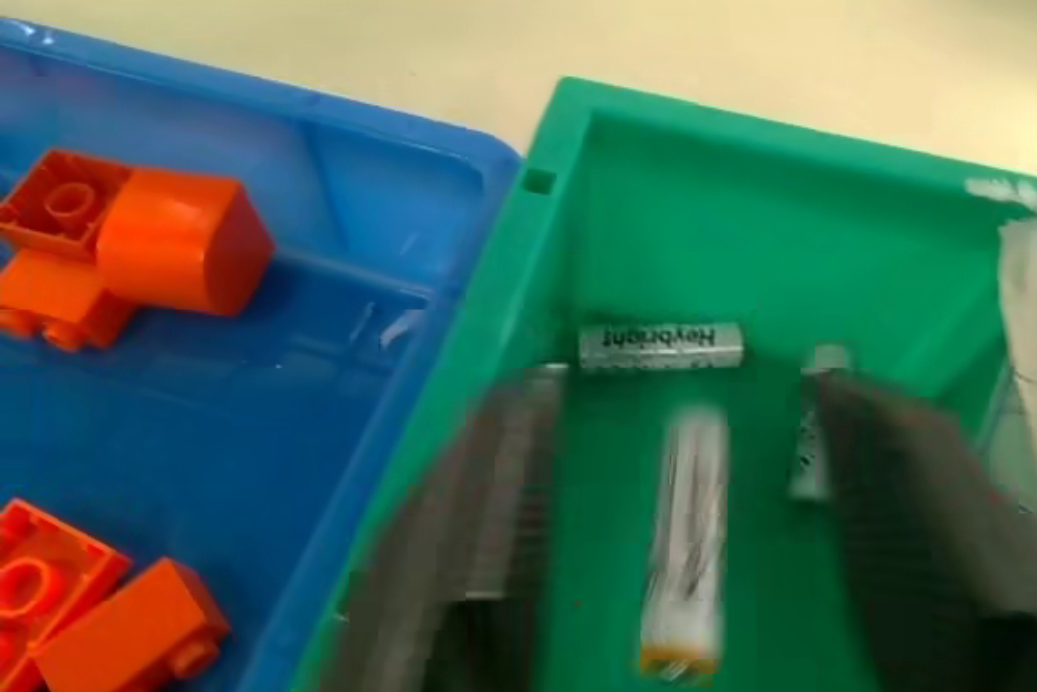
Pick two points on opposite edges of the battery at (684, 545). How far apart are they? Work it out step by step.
True size ≈ 1.7 cm
Opposite edges: (651, 544), (722, 547)
Apparent size = √((722 − 651)² + (547 − 544)²) = 71 px
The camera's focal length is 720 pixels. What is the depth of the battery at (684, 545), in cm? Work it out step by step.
Distance = focal length × true size ÷ apparent size = 720 × 1.7 ÷ 71 = 17.2 cm
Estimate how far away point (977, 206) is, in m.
0.159
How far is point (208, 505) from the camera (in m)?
0.186
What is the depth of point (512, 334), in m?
0.143
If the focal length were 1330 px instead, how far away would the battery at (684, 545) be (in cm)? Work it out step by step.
Distance = focal length × true size ÷ apparent size = 1330 × 1.7 ÷ 71 = 31.8 cm
